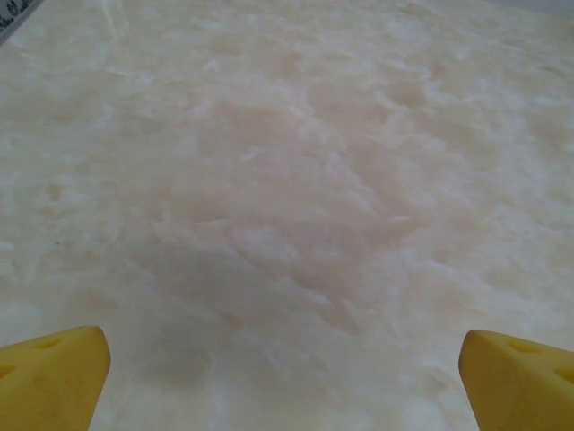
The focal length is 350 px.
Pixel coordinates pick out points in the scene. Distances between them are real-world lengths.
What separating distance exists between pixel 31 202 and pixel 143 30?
0.639 feet

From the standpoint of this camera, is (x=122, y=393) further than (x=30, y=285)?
No

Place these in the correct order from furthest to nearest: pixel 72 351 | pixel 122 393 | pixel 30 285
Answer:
pixel 30 285 > pixel 122 393 > pixel 72 351

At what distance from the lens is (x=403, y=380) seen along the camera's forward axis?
0.649 feet

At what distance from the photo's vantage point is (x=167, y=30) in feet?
1.08

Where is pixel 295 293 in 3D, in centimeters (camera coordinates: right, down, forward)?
(0.9, 4.6, 21.6)

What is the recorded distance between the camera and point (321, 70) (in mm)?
324

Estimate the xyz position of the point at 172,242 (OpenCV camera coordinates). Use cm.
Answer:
(-6.9, 1.5, 22.4)

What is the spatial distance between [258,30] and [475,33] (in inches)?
9.46

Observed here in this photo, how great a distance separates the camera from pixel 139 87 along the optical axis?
0.945 ft

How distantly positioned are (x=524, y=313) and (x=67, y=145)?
332 millimetres

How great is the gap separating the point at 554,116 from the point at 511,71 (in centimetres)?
6.5

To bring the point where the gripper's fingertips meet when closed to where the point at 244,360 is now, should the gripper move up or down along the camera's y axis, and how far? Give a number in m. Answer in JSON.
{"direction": "down", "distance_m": 0.044}

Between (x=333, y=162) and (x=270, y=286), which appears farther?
(x=333, y=162)

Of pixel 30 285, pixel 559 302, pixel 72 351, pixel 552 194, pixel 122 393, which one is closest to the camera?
pixel 72 351

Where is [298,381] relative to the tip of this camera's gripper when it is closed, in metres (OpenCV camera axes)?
(0.009, 0.054, 0.098)

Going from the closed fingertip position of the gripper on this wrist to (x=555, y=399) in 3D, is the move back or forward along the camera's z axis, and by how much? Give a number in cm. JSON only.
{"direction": "back", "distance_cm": 3.0}

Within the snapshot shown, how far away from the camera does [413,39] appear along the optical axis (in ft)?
1.20

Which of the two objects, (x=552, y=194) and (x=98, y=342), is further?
(x=552, y=194)

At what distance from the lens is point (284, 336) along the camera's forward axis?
0.20 meters

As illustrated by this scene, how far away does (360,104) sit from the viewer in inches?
12.05

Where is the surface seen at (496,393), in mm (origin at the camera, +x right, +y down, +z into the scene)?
(50, 40, 80)

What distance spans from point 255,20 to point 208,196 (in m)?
0.21

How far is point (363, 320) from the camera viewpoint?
212 mm

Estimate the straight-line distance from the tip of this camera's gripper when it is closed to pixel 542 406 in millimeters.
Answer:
56

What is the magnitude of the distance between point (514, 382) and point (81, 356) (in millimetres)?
98

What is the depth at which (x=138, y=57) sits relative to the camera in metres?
0.31
